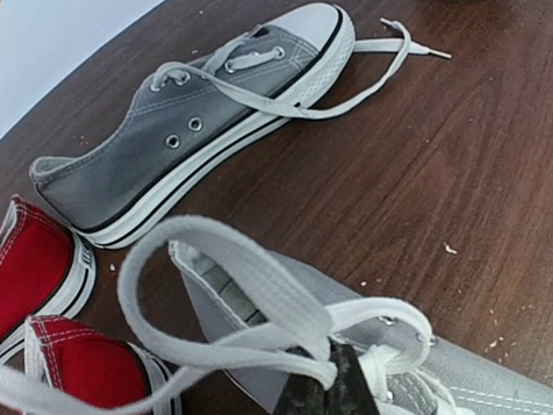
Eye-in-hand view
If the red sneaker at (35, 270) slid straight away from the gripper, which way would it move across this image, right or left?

left

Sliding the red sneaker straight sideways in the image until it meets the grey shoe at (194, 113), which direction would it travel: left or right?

right

